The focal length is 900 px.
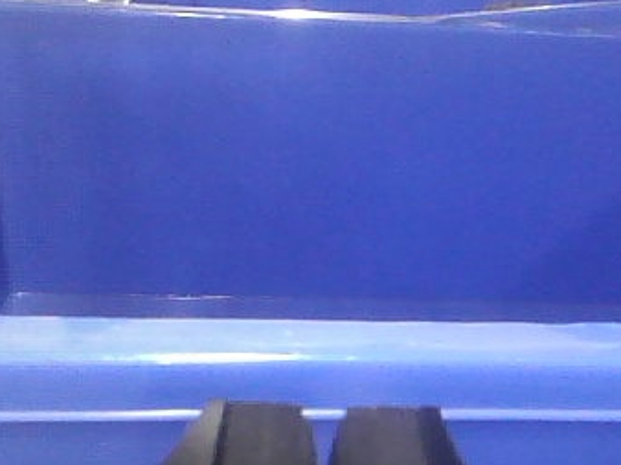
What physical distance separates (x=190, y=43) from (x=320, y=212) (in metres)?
0.12

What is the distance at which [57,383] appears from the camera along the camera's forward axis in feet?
0.54

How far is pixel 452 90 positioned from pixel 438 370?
357mm

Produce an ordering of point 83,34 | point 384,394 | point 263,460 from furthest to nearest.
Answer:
point 83,34 > point 384,394 > point 263,460

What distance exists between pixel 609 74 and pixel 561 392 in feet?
1.24

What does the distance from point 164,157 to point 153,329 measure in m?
0.34

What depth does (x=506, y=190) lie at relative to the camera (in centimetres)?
52.6

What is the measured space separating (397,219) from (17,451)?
1.212 feet

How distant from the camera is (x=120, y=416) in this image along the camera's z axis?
0.538ft

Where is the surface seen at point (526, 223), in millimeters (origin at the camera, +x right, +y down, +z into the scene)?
(126, -5, 531)

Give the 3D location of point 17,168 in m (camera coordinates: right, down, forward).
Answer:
(-0.163, -0.036, 0.505)

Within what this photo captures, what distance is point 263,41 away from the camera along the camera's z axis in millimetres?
468

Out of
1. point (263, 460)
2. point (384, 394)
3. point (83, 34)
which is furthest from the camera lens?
point (83, 34)

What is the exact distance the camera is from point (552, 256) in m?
0.53

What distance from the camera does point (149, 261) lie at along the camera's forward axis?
0.52 m

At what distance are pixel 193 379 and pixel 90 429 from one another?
2.3cm

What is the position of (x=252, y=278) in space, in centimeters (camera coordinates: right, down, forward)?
(-3.3, 2.6, 50.9)

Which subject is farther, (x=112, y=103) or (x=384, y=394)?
(x=112, y=103)

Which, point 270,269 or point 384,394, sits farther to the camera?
point 270,269

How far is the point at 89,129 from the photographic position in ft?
1.65

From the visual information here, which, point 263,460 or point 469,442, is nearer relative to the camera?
point 263,460

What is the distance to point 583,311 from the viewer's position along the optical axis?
0.54m

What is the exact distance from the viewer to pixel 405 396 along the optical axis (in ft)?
0.53
